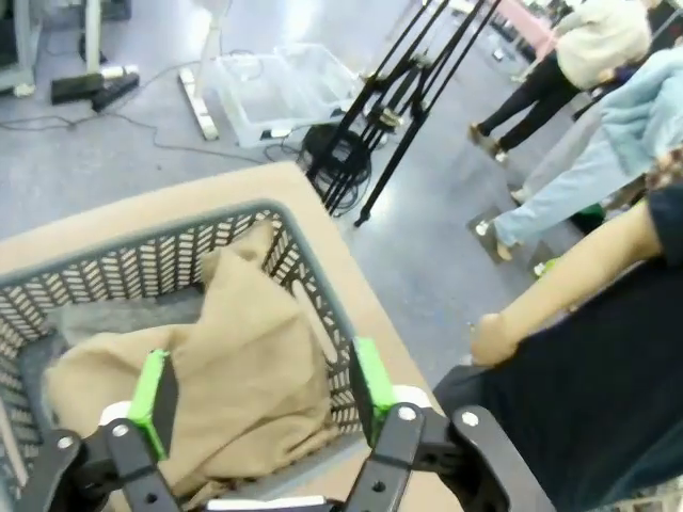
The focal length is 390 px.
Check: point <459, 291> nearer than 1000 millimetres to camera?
nope
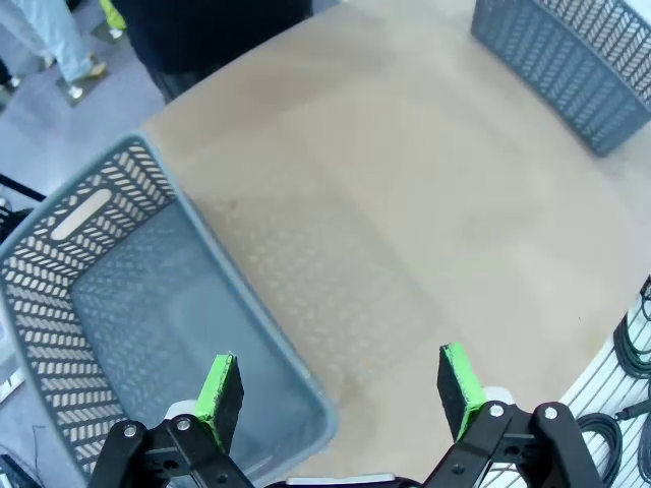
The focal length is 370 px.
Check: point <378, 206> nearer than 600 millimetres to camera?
yep
